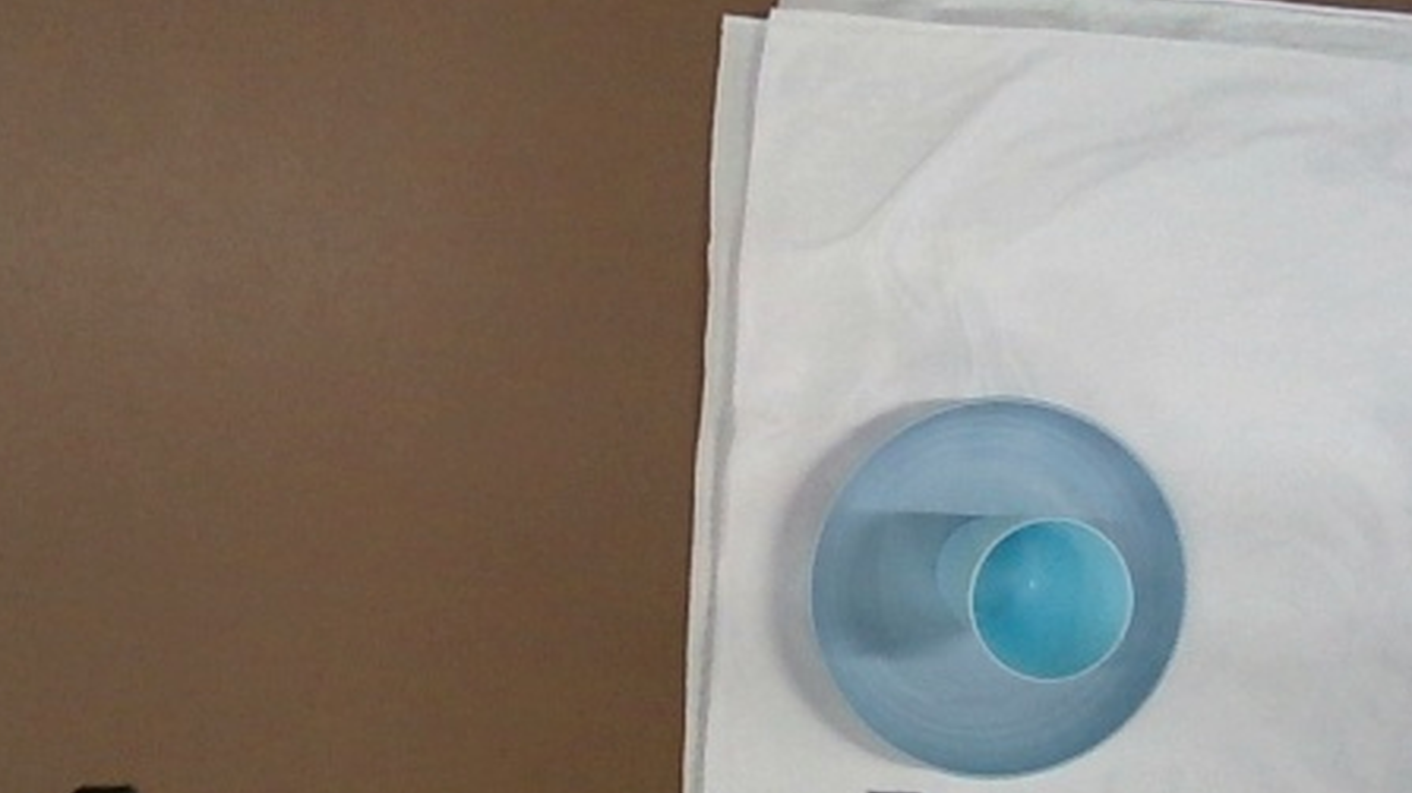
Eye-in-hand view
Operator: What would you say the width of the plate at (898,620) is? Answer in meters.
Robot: 0.196 m
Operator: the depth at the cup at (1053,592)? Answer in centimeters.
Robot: 60.1 cm
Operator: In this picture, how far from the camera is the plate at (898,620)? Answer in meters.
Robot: 0.641 m
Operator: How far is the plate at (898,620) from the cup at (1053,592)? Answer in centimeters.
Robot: 8.0 cm
